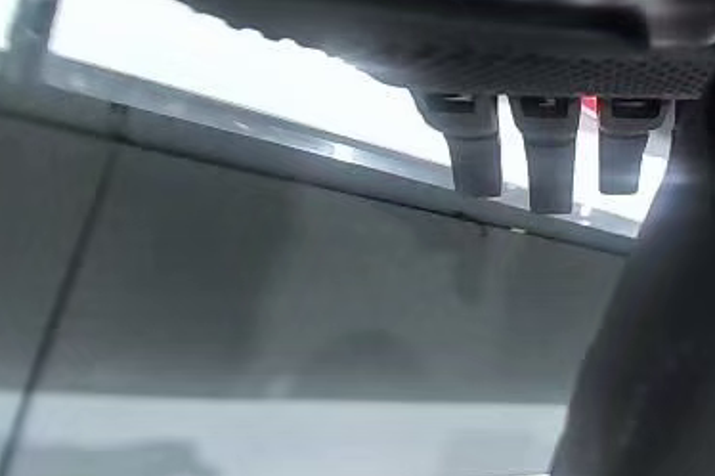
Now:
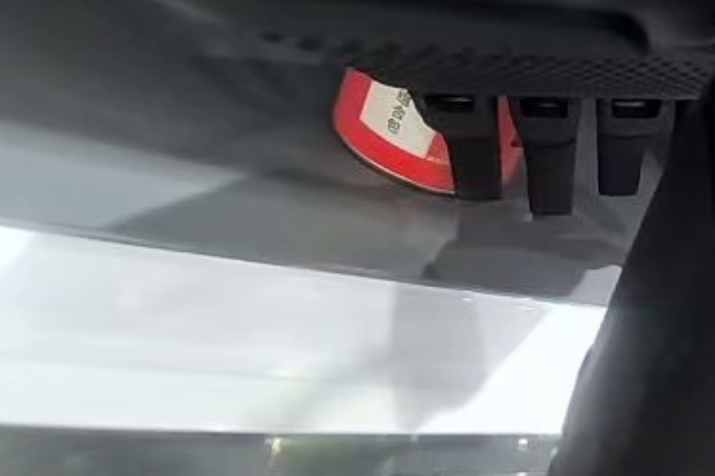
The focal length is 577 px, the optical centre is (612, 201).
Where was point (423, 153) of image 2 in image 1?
hidden
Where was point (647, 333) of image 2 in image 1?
on the gripper
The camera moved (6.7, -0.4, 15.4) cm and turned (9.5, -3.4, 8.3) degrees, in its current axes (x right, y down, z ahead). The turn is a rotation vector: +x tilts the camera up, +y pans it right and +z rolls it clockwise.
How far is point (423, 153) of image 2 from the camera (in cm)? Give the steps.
Same point in image 1: hidden, so can't triangulate
Depth by eye ≈ 17.9 cm
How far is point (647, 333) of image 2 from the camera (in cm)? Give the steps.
Same point in image 1: it moves with the camera, so can't triangulate
Depth by eye ≈ 6.1 cm
